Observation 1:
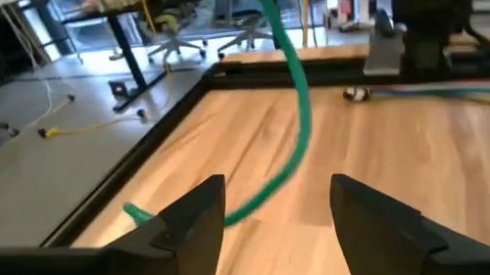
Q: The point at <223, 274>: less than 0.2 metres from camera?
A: No.
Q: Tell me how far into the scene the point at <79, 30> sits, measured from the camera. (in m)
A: 4.31
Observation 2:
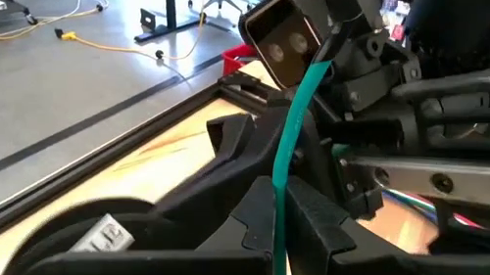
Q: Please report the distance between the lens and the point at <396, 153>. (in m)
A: 0.12
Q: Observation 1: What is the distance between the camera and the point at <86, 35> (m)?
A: 4.29
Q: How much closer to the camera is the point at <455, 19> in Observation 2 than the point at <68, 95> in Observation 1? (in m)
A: 3.21
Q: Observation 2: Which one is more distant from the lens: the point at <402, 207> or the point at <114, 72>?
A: point at <114, 72>
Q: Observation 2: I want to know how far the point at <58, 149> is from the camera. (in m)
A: 1.61
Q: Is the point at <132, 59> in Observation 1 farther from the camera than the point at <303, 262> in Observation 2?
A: Yes.
